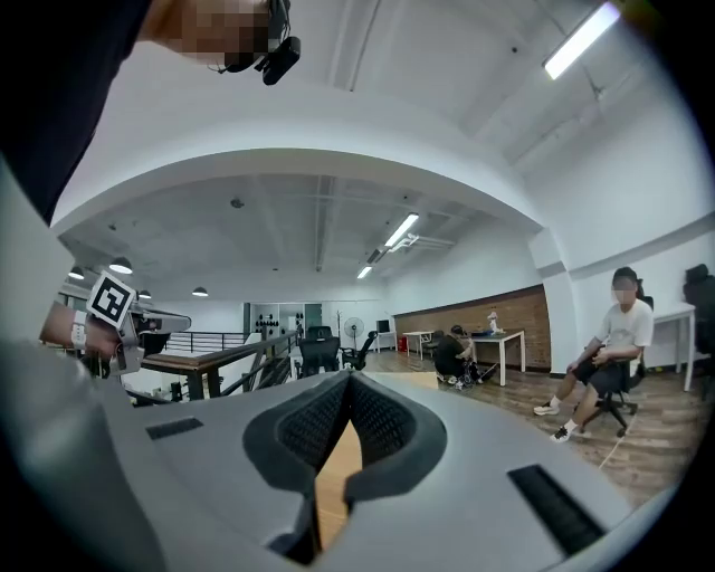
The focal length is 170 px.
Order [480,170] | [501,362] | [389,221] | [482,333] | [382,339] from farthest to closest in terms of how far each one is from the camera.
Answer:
[382,339]
[389,221]
[482,333]
[501,362]
[480,170]

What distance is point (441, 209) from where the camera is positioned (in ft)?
9.646

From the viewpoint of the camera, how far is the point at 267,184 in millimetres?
2369

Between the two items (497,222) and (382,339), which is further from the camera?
(382,339)

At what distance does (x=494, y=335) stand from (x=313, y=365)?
8.874ft

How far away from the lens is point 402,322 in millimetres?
5915

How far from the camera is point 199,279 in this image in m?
5.070

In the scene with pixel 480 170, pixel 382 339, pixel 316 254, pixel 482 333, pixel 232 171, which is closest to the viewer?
pixel 232 171

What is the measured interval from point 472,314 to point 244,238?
223.75 inches

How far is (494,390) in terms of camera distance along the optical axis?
1.734 metres

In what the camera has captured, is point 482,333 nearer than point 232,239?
Yes

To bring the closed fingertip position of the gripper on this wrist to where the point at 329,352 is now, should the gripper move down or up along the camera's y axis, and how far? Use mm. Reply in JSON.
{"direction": "down", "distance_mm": 753}

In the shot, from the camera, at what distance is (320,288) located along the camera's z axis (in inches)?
238.29

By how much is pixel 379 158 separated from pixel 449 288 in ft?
11.983

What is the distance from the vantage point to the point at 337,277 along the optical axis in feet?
20.532

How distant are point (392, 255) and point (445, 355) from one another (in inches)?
133.31

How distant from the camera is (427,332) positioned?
4.377 m

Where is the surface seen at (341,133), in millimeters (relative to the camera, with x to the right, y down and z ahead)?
(-95, -1073, 921)

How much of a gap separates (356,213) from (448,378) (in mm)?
3518

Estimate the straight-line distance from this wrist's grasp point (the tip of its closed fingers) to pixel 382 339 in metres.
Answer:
6.425

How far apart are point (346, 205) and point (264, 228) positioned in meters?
2.017

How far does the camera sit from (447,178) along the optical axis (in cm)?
105.1

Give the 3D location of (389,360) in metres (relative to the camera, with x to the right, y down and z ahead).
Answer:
(0.984, 2.056, 4.595)

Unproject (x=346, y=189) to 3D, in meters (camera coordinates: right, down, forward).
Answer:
(-0.141, -1.718, 2.667)

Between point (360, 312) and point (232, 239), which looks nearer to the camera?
point (232, 239)

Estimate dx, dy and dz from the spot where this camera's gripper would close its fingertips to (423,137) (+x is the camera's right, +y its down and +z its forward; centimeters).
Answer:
(63.6, -143.3, 106.9)

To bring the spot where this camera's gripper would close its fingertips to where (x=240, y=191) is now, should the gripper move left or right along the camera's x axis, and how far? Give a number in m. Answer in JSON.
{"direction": "left", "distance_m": 1.982}
